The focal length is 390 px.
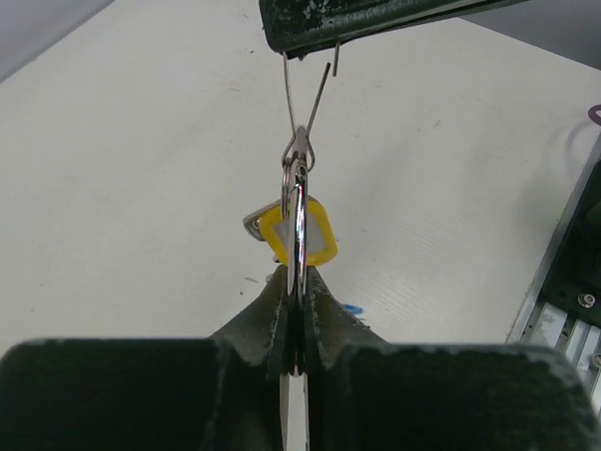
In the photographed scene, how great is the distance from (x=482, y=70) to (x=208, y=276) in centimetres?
43.9

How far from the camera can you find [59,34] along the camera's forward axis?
580 mm

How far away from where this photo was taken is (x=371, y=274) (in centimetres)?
39.2

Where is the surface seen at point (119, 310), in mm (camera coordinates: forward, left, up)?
(385, 179, -84)

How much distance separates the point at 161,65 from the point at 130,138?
13.0cm

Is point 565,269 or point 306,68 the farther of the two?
point 306,68

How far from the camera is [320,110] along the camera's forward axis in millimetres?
492

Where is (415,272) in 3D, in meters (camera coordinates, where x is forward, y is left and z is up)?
(0.392, -0.115, -0.047)

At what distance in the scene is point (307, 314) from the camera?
0.319 feet

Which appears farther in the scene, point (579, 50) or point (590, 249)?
point (579, 50)

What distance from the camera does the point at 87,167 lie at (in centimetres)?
46.5

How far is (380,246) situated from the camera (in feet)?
1.331

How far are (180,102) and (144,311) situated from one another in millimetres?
275

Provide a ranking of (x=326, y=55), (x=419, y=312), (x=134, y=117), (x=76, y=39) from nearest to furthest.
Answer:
(x=419, y=312), (x=134, y=117), (x=326, y=55), (x=76, y=39)

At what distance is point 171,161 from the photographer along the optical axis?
46.3 cm

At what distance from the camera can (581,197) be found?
0.421 meters

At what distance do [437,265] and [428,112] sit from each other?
20.2cm

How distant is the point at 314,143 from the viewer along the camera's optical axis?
46.8 cm

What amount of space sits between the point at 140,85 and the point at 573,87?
1.862 ft

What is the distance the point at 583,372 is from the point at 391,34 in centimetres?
47.0

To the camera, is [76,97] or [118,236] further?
[76,97]

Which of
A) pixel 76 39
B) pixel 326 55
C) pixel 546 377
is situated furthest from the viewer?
pixel 76 39

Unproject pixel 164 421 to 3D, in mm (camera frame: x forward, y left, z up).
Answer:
(30, 11, -15)
